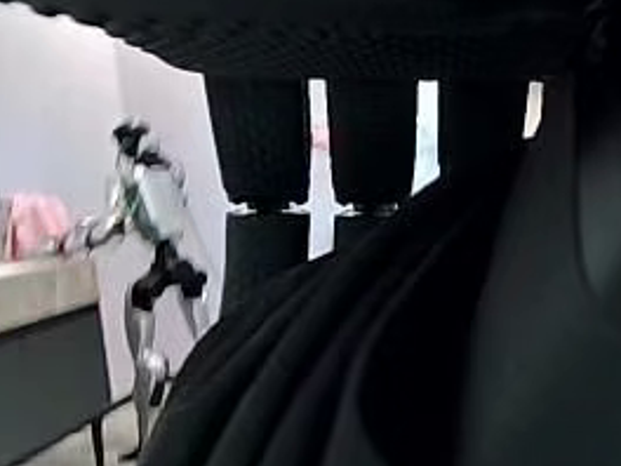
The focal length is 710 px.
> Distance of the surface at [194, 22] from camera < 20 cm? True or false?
True.
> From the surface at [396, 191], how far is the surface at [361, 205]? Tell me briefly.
Approximately 0.8 cm.
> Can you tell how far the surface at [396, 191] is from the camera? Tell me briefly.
Estimated at 14.1 cm.
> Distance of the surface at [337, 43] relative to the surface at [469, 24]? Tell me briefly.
Roughly 3.0 cm in a straight line.
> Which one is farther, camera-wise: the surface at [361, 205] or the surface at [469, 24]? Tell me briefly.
I'd go with the surface at [361, 205].
